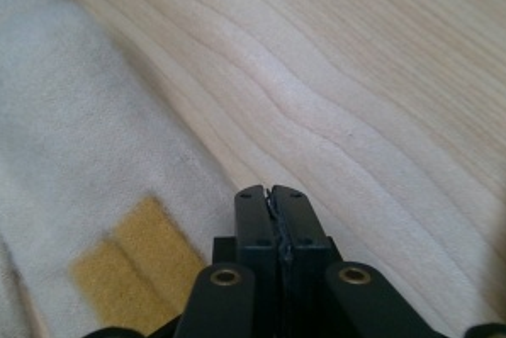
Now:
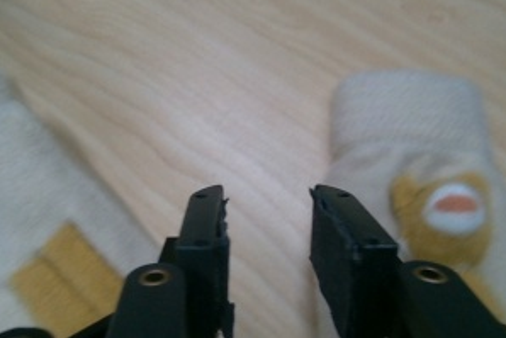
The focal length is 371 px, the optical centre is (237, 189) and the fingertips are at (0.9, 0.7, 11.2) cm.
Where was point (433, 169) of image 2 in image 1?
out of view
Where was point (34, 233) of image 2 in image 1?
[103, 207]
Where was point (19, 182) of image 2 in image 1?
[81, 129]
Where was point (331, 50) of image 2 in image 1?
out of view
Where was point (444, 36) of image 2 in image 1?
out of view
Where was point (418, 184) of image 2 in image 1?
out of view
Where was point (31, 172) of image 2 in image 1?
[98, 115]
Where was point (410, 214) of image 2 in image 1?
out of view
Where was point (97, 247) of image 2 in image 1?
[190, 235]
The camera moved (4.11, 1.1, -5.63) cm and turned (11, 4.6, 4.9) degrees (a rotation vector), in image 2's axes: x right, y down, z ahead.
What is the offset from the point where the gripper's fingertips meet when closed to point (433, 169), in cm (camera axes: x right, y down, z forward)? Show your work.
In image 1: out of view, so can't triangulate
Estimated depth ≈ 17.4 cm
Right of the camera = (x − centre x) × depth / focal length = (433 − 237) × 17.4 / 371 = 9.2 cm
Down from the camera = (y − centre y) × depth / focal length = (169 − 189) × 17.4 / 371 = -0.9 cm
From the fingertips = (right, down, depth) − fingertips = (9.2, -0.9, 17.4) − (0.9, 0.7, 11.2) = (8.3, -1.6, 6.2) cm
Between the fingers? no
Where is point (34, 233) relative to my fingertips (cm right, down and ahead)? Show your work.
In image 1: (103, 207)
Lens distortion: small
With the camera's turn undone = (103, 207) rotated by (-11, -4.6, -4.9) degrees = (69, 295)
Disparity in y = 295 − 233 = 62 px
Pixels from centre = 295 − 189 = 106 px
Depth = (focal length × move down − pixels from centre × move ahead) / disparity = (371 × 1.1 − 106 × (-5.63)) / 62 = (408.1 − (-596.78)) / 62 = 1004.88 / 62 = 16.2 cm
Right of the camera = (x − centre x) × depth / focal length = (34 − 237) × 16.2 / 371 = -8.9 cm
Down from the camera = (y − centre y) × depth / focal length = (233 − 189) × 16.2 / 371 = 1.9 cm
From the fingertips = (right, down, depth) − fingertips = (-8.9, 1.9, 16.2) − (0.9, 0.7, 11.2) = (-9.8, 1.2, 5.0) cm
Between the fingers? no
